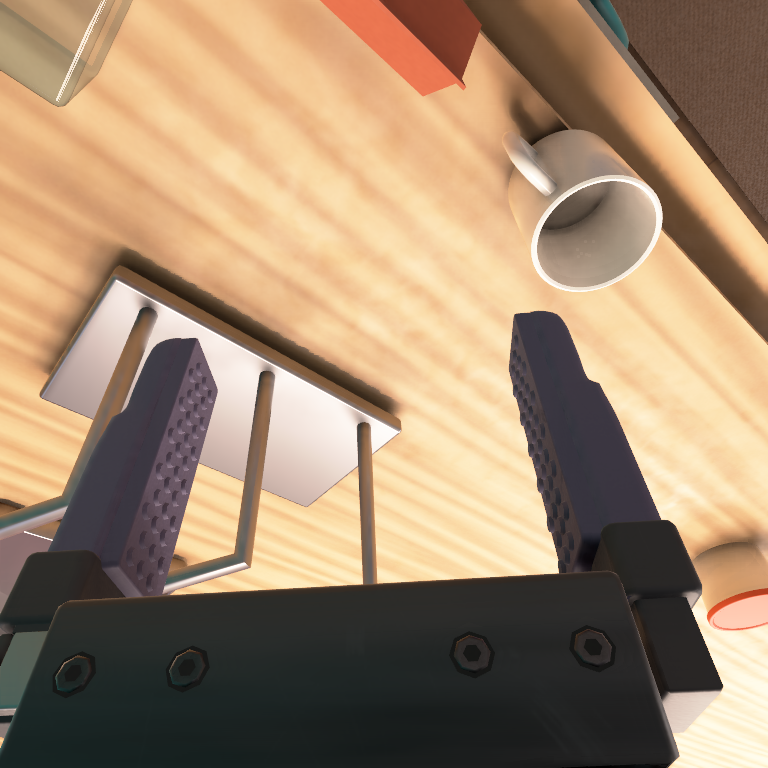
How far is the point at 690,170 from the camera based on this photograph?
0.53 m

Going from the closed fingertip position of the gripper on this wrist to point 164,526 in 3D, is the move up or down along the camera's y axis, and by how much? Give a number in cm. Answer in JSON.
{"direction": "down", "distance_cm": 3.3}

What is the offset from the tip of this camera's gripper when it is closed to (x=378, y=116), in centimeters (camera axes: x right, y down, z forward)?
(0.2, -19.0, 29.1)

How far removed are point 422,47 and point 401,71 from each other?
51mm

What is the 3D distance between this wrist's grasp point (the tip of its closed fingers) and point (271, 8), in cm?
34.5

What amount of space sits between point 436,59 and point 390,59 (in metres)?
0.05

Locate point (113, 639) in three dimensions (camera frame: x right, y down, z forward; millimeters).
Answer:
(-32, 30, 67)

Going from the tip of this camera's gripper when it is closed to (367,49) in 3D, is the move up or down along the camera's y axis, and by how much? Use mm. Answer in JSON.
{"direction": "up", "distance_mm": 222}

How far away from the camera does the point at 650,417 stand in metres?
0.67

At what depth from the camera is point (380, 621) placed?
0.215ft

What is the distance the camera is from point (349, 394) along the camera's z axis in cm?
59.1

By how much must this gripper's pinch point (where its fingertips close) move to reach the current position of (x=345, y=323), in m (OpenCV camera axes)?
(-0.031, -0.051, 0.421)

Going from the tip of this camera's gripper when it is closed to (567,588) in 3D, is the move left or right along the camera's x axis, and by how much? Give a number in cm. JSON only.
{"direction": "right", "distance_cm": 2.7}

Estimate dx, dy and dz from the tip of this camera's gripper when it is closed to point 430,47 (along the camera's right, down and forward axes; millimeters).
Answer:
(29, -163, 159)

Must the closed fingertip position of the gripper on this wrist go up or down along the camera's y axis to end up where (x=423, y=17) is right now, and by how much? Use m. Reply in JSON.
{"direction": "up", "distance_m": 0.178}

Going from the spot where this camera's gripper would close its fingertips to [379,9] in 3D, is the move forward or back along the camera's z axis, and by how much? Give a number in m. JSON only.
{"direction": "forward", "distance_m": 0.150}

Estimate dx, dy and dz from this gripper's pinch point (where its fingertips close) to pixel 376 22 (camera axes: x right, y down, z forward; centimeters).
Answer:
(0.2, -17.7, 16.2)

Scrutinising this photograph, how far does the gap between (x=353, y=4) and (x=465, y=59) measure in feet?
0.21

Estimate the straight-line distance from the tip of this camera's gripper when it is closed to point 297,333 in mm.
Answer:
435

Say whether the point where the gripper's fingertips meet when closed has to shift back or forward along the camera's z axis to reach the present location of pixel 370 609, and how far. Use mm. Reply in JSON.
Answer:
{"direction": "back", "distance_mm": 63}
